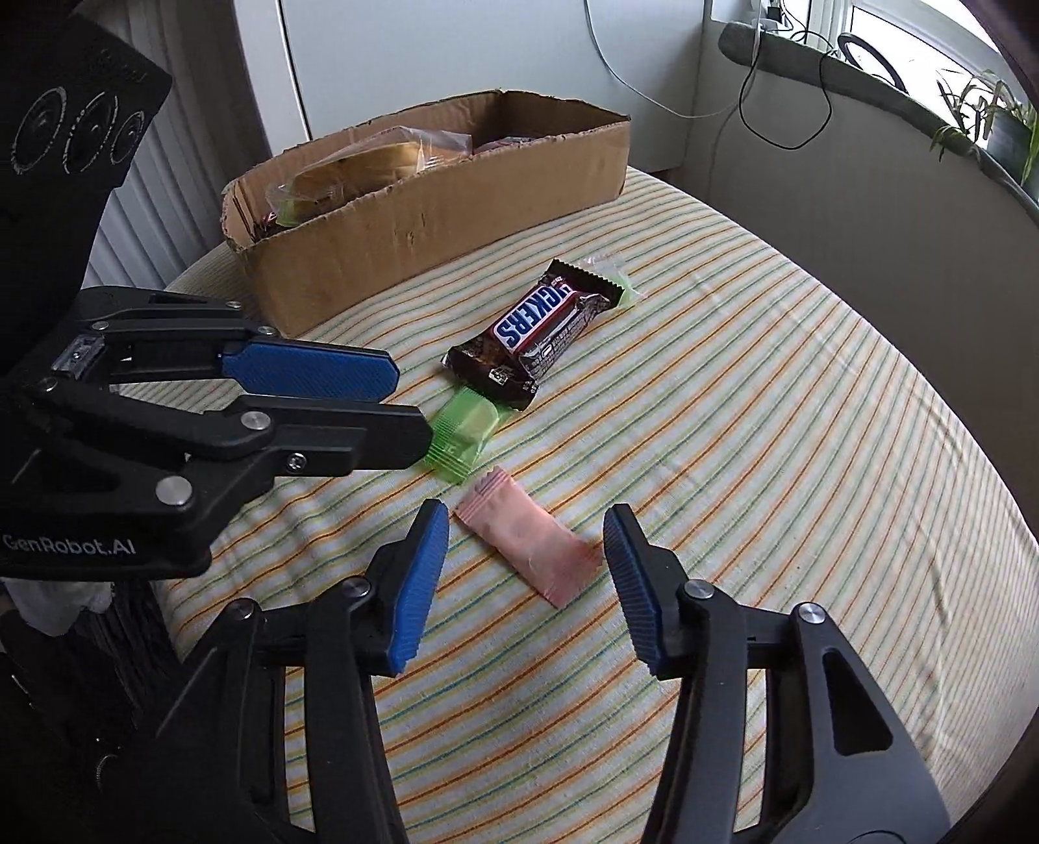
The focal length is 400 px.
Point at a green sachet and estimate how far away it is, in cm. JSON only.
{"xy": [465, 432], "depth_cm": 14.3}
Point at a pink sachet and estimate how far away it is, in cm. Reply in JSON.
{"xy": [530, 546], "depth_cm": 12.1}
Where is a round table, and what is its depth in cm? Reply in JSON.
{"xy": [812, 455], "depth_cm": 13.9}
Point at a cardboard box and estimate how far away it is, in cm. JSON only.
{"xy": [455, 215], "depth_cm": 18.8}
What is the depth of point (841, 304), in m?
0.20
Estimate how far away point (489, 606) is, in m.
0.11
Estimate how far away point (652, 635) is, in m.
0.07
